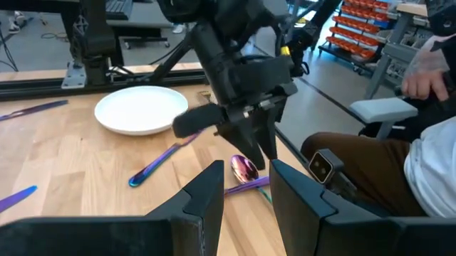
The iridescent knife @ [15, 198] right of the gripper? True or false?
false
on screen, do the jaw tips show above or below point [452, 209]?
above
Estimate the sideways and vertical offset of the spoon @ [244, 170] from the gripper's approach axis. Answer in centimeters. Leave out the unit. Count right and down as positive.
1.4, 14.4
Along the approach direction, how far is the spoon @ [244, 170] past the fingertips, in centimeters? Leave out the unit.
25.2
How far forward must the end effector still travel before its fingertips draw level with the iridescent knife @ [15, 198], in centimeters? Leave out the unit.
17.6
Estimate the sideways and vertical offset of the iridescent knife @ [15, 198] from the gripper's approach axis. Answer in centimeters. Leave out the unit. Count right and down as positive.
-31.8, 14.8
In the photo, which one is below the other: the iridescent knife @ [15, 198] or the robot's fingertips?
the iridescent knife @ [15, 198]
